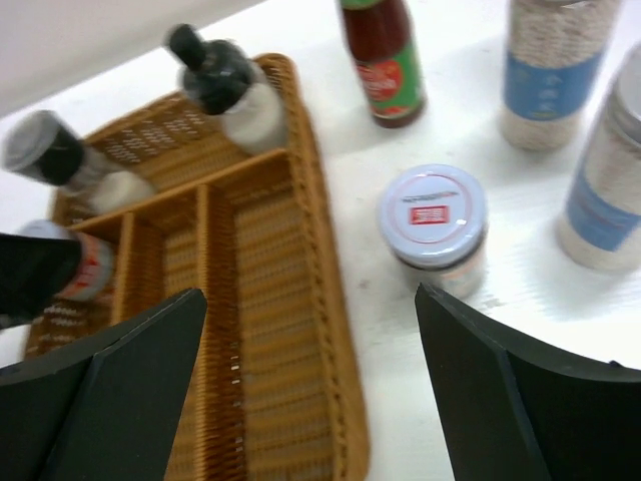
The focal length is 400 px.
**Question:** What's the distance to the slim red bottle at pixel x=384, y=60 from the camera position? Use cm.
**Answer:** Around 30.1 cm.

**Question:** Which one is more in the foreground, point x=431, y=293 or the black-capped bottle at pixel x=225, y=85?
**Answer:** Going with point x=431, y=293.

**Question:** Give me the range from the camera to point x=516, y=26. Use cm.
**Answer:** About 23.5 cm from the camera.

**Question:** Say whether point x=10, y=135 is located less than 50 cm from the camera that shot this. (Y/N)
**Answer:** Y

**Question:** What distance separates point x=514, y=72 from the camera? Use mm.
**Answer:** Around 261 mm.

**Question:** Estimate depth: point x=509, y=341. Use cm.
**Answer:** Depth: 8.8 cm.

